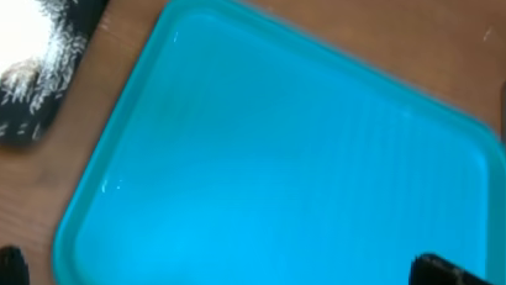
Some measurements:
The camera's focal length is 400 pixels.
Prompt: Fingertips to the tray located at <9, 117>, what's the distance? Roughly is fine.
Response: About 27 centimetres from the tray located at <9, 117>.

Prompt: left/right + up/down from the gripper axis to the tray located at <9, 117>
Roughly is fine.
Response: Go 16 centimetres to the left and 6 centimetres down.

